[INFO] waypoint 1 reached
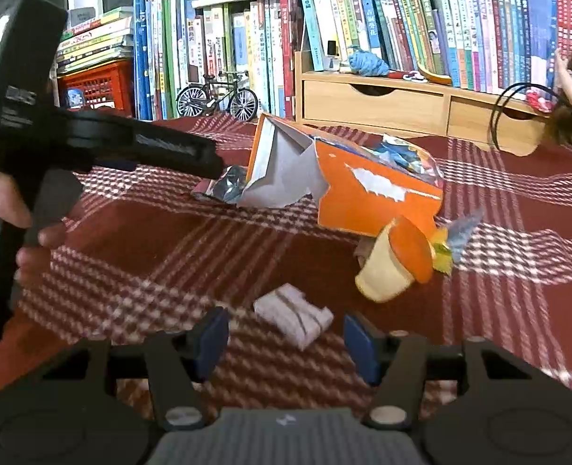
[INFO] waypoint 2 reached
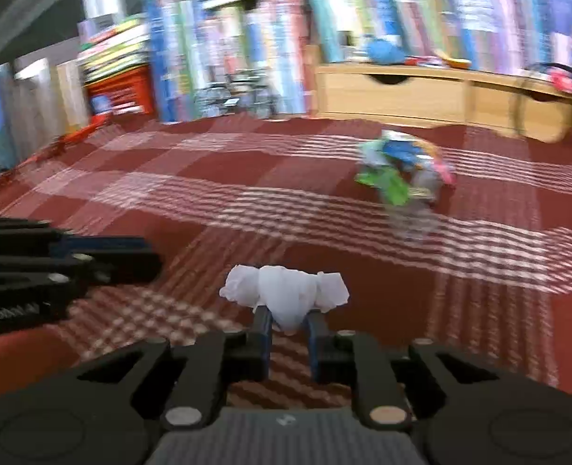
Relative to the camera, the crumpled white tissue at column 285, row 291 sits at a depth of 14 cm.
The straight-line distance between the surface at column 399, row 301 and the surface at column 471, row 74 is 40 cm.
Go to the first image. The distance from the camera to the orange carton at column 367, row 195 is 22 cm.
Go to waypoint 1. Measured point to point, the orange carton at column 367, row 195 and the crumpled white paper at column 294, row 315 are 9 cm apart.
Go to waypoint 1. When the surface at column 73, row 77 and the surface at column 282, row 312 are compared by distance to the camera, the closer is the surface at column 282, row 312.
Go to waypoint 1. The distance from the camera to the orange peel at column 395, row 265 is 22 cm.
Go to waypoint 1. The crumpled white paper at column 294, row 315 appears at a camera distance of 19 cm.
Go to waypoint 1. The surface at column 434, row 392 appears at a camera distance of 14 cm.
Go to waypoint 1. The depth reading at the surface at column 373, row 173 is 22 cm.
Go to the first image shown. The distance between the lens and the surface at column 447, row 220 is 29 cm.
